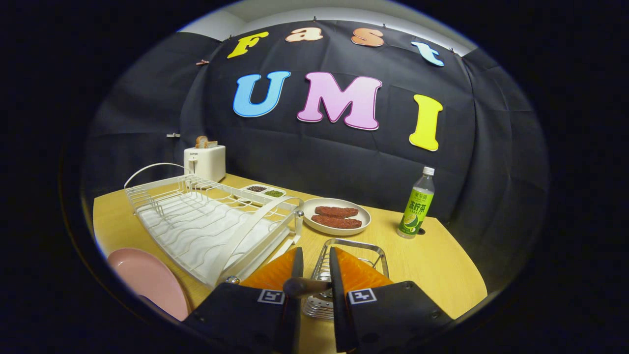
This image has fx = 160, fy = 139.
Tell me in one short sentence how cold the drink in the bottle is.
The photo can't show the temperature of the drink.

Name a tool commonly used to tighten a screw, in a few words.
A screwdriver

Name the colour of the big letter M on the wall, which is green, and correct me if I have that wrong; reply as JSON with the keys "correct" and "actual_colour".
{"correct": false, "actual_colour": "pink"}

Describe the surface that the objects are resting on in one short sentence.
The objects are on a light, wood-coloured tabletop.

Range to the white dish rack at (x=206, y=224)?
11.4in.

